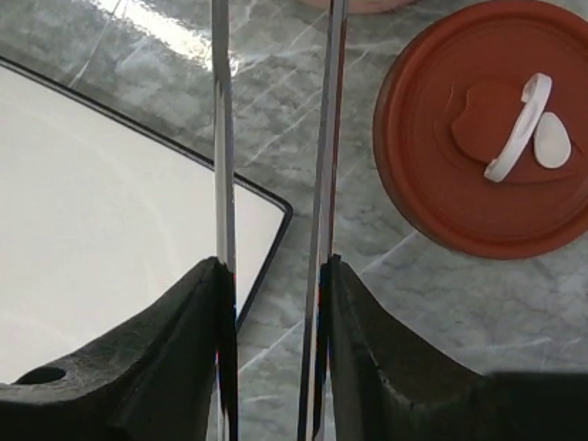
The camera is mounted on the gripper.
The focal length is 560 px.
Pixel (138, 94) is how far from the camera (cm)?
25.1 centimetres
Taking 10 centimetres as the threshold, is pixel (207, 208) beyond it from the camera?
yes
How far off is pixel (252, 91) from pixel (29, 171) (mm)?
104 millimetres
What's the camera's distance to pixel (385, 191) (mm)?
261 millimetres
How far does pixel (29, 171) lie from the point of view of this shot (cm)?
24.2 centimetres
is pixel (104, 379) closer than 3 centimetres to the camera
no
